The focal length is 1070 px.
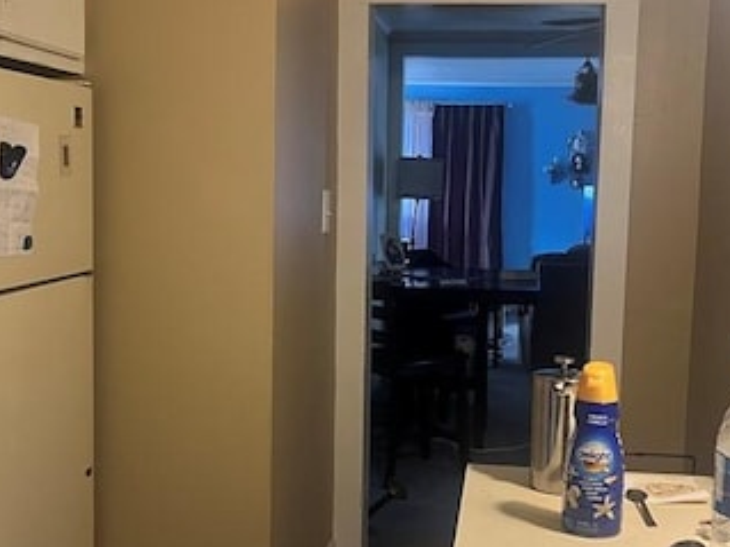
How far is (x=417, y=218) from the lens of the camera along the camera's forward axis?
32.9ft

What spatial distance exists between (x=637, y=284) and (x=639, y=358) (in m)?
0.23

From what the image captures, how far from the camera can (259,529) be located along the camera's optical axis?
2.58 m

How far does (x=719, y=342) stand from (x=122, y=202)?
158 centimetres

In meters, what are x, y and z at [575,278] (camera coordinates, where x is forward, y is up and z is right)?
(6.34, -0.03, 1.26)

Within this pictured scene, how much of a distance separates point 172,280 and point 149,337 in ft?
0.50

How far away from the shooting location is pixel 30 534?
224 centimetres

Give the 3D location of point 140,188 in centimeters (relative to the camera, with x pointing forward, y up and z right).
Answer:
(255, 20, -53)

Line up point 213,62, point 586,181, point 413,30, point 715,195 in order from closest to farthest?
point 213,62 → point 715,195 → point 413,30 → point 586,181

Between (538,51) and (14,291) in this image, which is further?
(538,51)

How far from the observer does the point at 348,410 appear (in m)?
3.44

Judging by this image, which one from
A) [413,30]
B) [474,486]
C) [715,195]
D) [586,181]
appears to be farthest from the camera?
[586,181]

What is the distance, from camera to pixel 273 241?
99.7 inches

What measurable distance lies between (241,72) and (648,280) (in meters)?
1.50

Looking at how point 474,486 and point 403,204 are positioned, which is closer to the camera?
point 474,486

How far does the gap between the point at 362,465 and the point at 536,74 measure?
21.8 ft

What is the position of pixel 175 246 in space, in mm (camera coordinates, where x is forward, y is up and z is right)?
(2547, 64, -449)

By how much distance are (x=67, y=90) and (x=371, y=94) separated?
1.28m

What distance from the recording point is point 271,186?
2.51 meters

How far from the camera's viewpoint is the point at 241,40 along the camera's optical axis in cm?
249

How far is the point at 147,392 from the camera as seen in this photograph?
2.59 meters

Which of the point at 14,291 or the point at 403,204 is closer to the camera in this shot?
the point at 14,291

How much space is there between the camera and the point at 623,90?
10.7ft
